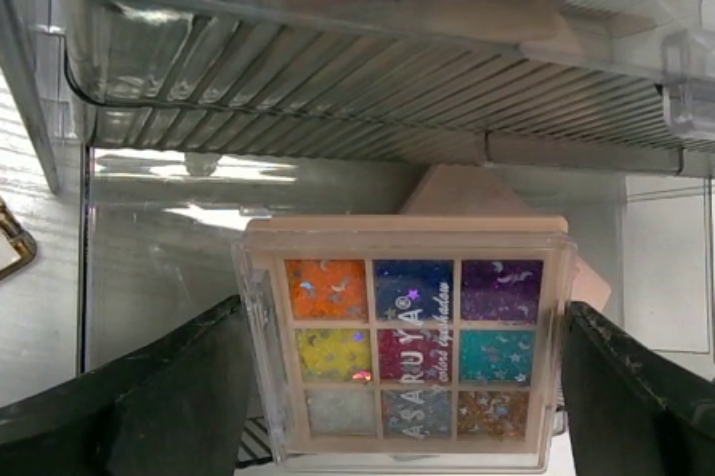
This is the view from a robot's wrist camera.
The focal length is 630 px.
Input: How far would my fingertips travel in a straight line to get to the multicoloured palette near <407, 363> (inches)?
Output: 0.5 in
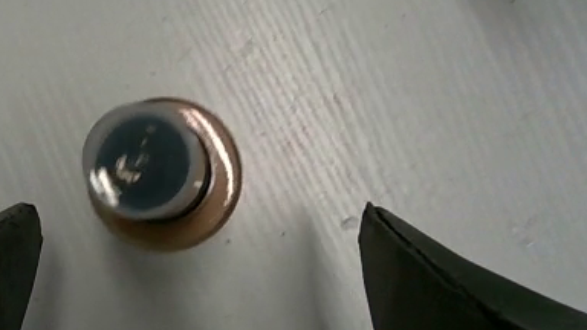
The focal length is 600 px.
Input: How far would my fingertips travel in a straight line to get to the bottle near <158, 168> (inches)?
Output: 2.0 in
